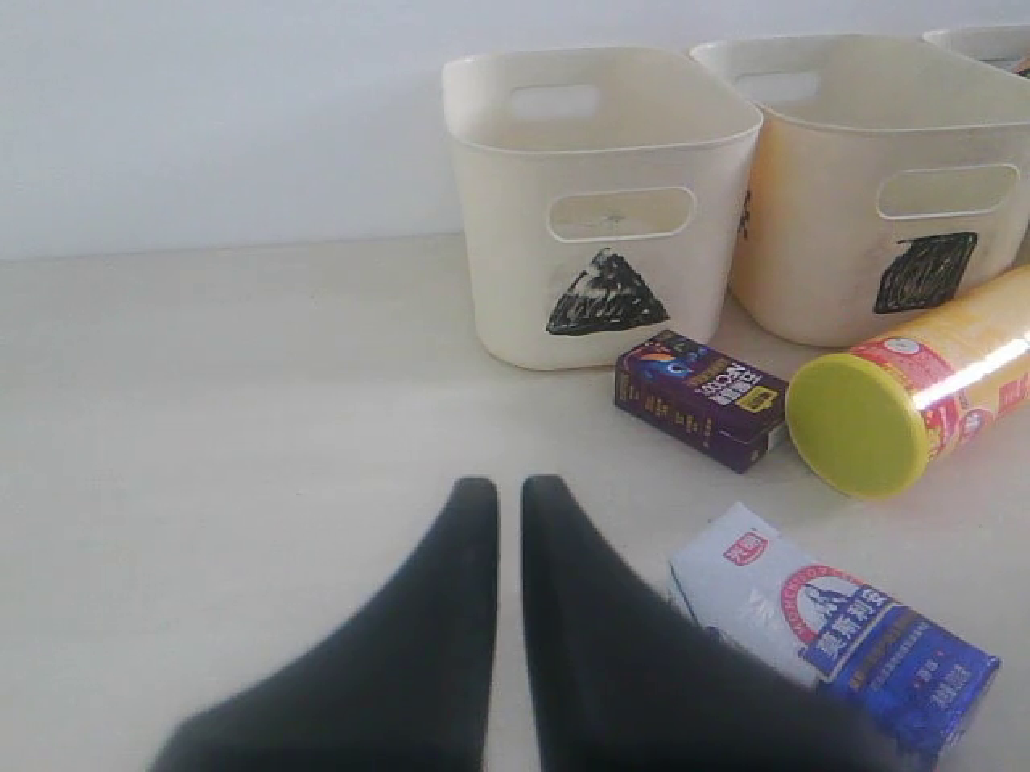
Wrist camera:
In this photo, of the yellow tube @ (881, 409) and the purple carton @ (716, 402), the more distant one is the purple carton.
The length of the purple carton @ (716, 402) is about 9.3 centimeters.
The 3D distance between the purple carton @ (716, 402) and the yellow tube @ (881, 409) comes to 7.9 centimeters.
